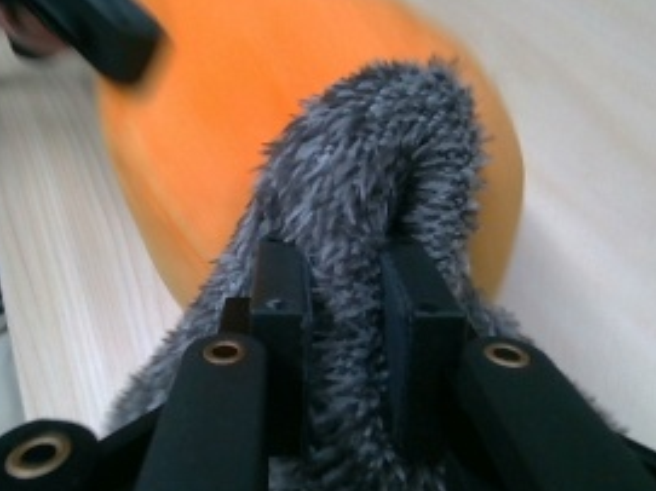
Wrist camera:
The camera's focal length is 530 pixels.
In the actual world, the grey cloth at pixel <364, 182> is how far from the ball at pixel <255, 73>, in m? 0.046 m
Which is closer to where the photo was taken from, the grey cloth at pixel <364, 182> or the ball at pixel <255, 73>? the grey cloth
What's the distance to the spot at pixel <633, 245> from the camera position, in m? 0.197 m
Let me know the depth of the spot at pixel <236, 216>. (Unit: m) 0.116 m
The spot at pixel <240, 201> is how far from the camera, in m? 0.116 m
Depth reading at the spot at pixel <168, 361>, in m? 0.091 m
